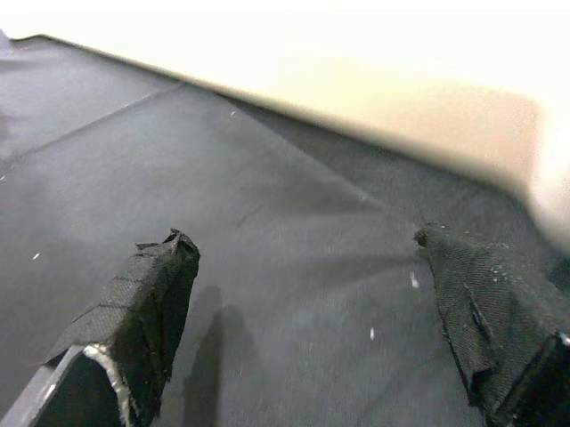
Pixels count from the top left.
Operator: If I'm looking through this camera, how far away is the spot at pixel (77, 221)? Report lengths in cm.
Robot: 16.1cm
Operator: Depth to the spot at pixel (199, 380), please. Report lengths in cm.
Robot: 10.3cm
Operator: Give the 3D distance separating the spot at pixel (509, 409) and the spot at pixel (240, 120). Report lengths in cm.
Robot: 17.1cm
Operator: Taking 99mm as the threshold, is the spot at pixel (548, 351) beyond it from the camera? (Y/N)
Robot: N
